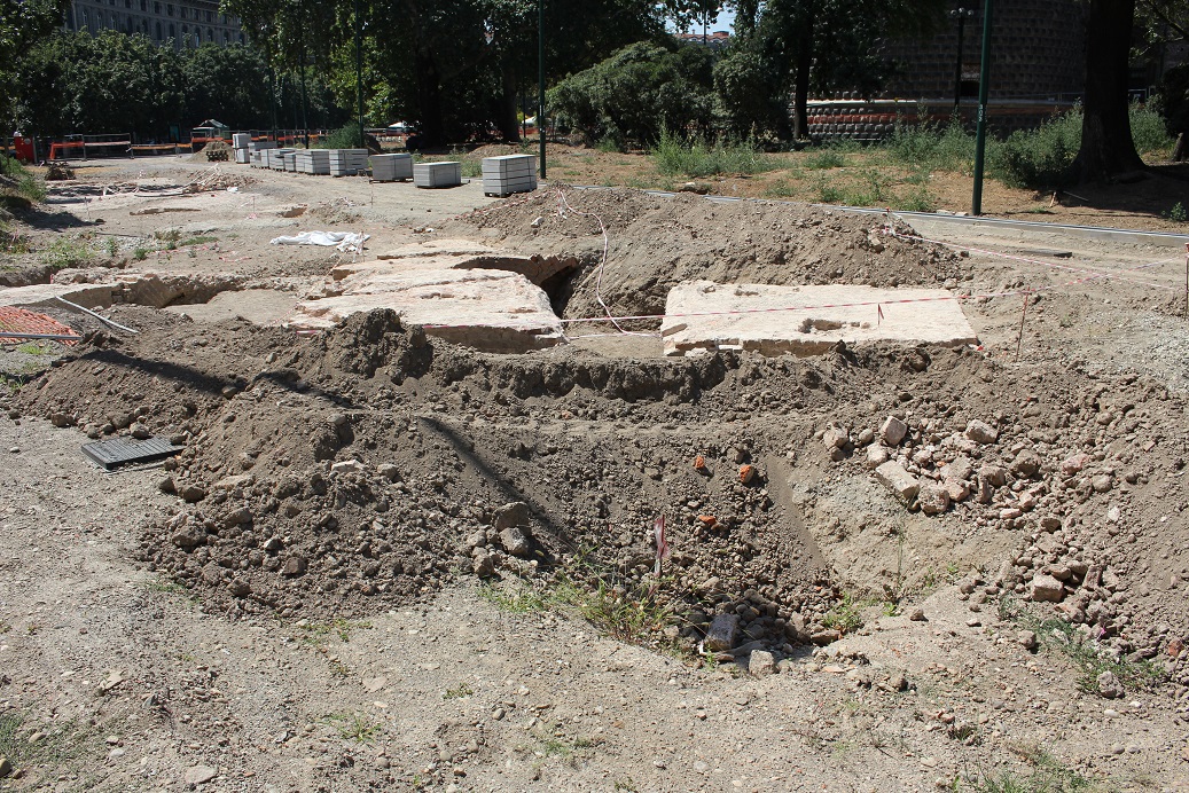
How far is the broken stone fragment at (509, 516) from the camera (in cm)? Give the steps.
Edges: (492, 517), (530, 517)
True span ≈ 21.6 cm
Span in the image = 530 - 492 = 38 px
Focal length ≈ 980 px
Depth = focal length × true span / span in the image = 980 × 21.6 / 38 = 557.1 cm
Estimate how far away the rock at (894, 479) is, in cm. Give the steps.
Edges: (880, 464), (916, 496)
True span ≈ 31.8 cm
Span in the image = √((916 - 880)² + (496 - 464)²) = 48 px
Depth = focal length × true span / span in the image = 980 × 31.8 / 48 = 649.2 cm
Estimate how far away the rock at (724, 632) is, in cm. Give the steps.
Edges: (721, 613), (721, 651)
True span ≈ 20.8 cm
Span in the image = 651 - 613 = 38 px
Depth = focal length × true span / span in the image = 980 × 20.8 / 38 = 536.4 cm
